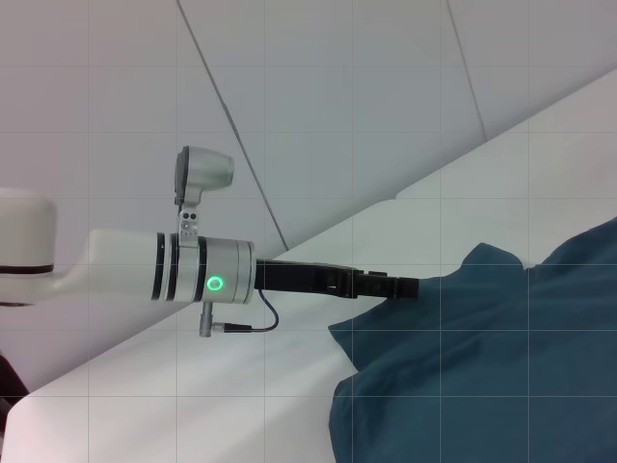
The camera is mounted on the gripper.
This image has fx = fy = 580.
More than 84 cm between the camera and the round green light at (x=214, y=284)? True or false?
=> false
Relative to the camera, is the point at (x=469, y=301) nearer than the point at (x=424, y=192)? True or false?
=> true
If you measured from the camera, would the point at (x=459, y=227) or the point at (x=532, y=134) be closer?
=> point at (x=459, y=227)
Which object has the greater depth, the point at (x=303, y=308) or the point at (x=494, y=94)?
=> point at (x=494, y=94)
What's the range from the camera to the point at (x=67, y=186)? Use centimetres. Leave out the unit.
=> 76.7
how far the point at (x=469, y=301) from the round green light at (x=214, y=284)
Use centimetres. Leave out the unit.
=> 23.6
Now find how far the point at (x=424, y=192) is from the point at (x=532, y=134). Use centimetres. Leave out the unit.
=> 20.2
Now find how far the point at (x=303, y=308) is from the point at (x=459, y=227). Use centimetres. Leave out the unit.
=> 21.7
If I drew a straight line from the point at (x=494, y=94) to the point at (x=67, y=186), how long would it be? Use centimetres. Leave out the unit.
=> 68.1
